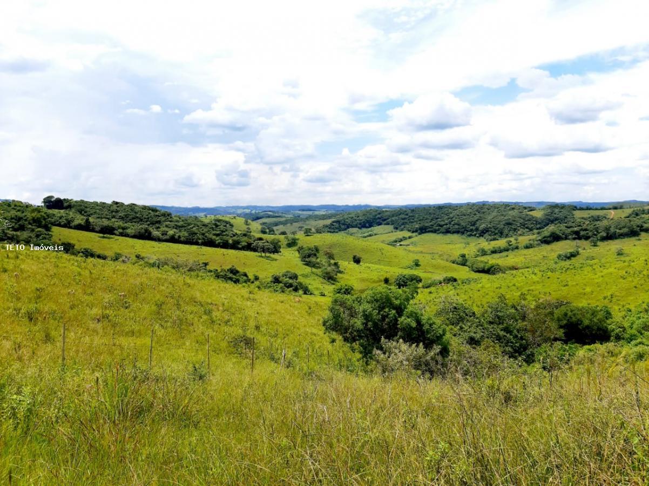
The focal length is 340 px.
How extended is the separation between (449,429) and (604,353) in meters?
12.4

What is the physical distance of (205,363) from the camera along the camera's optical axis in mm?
14539

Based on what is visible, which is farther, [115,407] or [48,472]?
[115,407]

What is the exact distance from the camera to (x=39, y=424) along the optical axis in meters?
3.71

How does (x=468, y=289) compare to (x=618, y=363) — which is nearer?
(x=618, y=363)

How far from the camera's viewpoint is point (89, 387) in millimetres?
4336

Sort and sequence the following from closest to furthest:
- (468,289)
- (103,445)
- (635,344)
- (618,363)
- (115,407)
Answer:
(103,445)
(115,407)
(618,363)
(635,344)
(468,289)

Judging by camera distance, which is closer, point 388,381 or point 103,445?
point 103,445

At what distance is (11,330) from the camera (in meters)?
12.6

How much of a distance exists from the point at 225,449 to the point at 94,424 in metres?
1.48

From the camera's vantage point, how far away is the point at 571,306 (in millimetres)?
38312

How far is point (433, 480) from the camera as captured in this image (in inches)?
97.1

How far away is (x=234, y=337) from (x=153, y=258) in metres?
63.5

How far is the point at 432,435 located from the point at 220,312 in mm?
22311

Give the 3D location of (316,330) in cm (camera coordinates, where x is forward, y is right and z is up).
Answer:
(2781, -69, -715)

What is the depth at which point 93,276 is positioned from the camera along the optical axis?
69.2 ft

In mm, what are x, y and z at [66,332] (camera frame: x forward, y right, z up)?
(14445, -11006, -3807)

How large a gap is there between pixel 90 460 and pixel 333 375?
151 inches

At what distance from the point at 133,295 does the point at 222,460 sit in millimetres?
20681

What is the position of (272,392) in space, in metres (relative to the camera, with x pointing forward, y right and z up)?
(5.20, -0.79, -2.30)

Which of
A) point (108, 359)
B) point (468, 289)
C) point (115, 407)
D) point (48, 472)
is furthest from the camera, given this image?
point (468, 289)

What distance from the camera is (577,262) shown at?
3068 inches

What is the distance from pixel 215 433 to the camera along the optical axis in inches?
153
